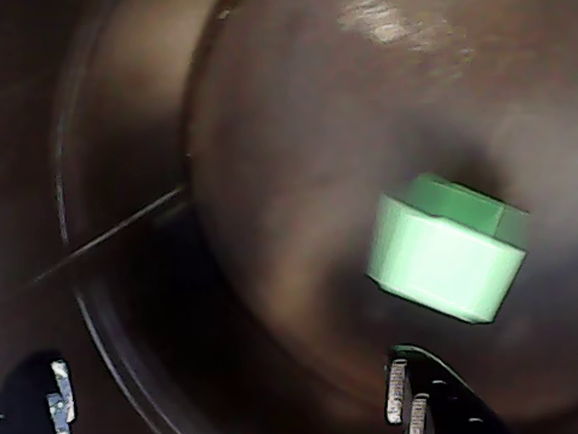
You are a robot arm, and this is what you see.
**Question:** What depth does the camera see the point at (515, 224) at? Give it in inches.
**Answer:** 7.0

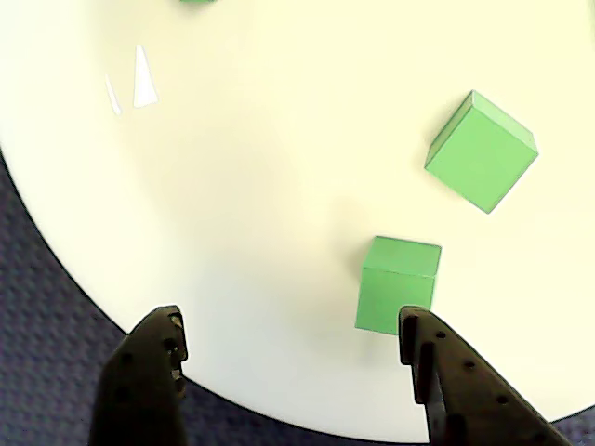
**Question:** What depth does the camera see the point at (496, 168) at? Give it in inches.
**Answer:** 5.1

